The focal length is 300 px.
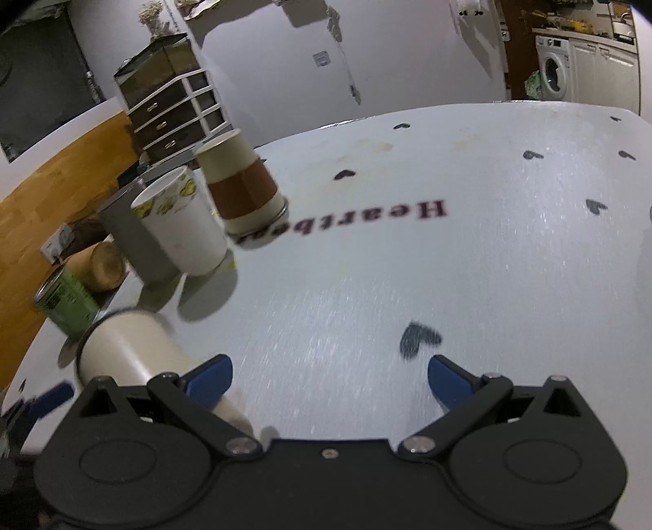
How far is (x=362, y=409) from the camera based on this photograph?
0.153m

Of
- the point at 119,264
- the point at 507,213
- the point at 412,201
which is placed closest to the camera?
the point at 507,213

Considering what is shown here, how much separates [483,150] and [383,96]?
0.863 m

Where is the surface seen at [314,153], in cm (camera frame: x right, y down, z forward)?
(-2.9, -20.7, 45.3)

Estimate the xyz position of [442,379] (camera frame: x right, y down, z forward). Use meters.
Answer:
(0.044, 0.039, 0.112)

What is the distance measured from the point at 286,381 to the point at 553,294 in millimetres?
180

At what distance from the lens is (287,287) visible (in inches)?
9.51

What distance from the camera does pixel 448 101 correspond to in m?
0.934

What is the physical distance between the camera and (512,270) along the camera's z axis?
18.2cm

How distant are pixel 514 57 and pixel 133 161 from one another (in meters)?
3.302

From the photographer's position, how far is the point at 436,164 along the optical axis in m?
0.313

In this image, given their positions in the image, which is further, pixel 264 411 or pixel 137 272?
pixel 137 272

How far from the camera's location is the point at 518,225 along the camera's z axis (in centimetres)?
20.8

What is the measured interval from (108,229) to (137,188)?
5.8cm

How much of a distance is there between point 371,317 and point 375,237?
0.276 feet

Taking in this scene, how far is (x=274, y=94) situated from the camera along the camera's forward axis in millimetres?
1038

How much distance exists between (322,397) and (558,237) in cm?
20.8

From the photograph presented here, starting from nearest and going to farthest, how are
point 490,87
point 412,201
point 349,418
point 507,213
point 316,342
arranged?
point 349,418, point 316,342, point 507,213, point 412,201, point 490,87

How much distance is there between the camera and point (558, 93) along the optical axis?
1674mm

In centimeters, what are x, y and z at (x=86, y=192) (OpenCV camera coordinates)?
(-107.8, -39.7, 95.8)

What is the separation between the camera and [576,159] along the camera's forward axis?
24.7cm

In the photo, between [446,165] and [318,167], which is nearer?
[446,165]

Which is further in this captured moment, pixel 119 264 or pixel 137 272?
pixel 119 264
